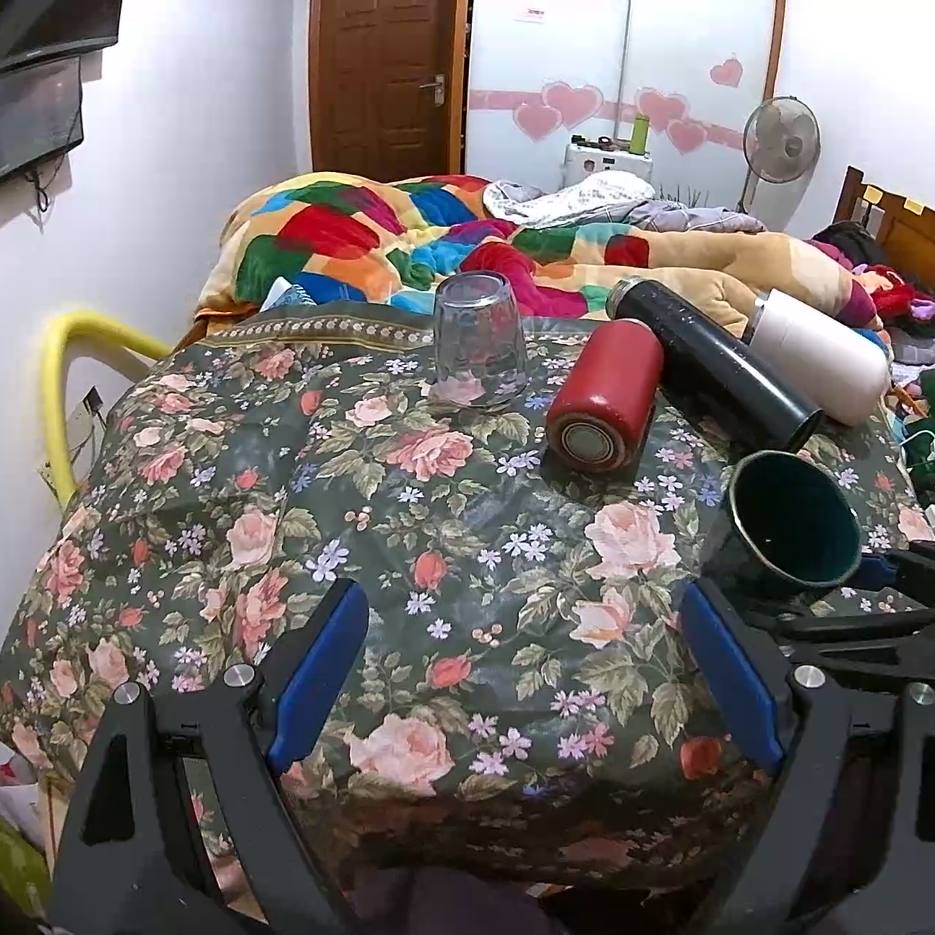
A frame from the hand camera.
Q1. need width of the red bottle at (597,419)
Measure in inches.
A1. Close to 2.2 in.

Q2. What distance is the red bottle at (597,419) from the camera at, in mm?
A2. It's roughly 248 mm from the lens.

